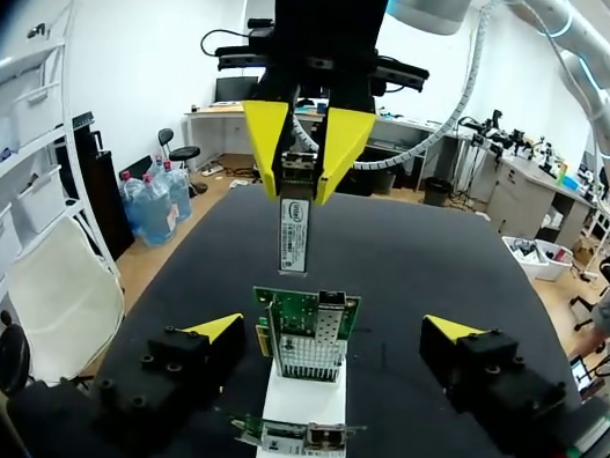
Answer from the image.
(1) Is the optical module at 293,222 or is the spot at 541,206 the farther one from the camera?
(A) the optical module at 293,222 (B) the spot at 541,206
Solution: B
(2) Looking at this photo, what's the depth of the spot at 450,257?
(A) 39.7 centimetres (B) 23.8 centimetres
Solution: A
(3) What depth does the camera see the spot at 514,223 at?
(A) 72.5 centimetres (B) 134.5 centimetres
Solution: B
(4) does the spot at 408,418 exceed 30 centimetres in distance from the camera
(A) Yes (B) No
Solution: B
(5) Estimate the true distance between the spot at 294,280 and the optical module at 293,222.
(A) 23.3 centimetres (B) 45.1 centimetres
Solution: A
